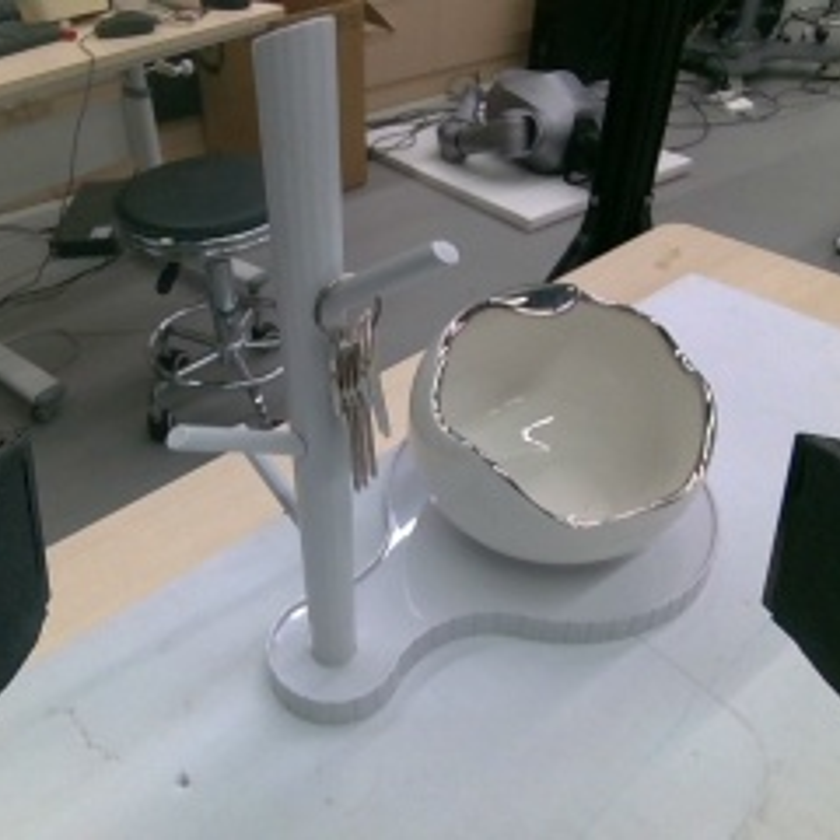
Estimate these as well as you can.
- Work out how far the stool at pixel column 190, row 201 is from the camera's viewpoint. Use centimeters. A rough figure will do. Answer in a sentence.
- Measured from the camera, the stool at pixel column 190, row 201 is 123 centimeters away.
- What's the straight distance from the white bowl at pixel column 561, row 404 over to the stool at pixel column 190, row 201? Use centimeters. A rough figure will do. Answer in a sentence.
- A string stretched from the white bowl at pixel column 561, row 404 to the stool at pixel column 190, row 201 would measure 97 centimeters.
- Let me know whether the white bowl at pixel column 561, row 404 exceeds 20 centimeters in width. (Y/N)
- N
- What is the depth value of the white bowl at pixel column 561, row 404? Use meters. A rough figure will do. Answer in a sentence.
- The z-distance from the camera to the white bowl at pixel column 561, row 404 is 0.39 meters.
